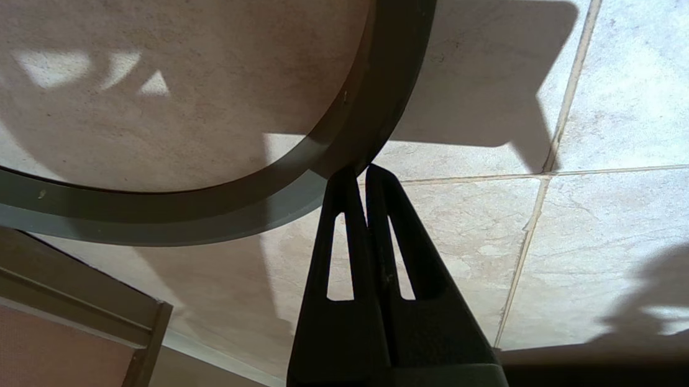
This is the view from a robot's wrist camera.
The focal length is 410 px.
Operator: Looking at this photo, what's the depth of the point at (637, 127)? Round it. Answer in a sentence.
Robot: In this image, the depth of the point at (637, 127) is roughly 14 cm.
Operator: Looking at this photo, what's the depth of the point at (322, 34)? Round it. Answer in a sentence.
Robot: In this image, the depth of the point at (322, 34) is roughly 11 cm.
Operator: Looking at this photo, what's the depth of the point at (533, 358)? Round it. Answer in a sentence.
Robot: In this image, the depth of the point at (533, 358) is roughly 38 cm.
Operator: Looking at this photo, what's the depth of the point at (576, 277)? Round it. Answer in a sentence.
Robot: In this image, the depth of the point at (576, 277) is roughly 24 cm.
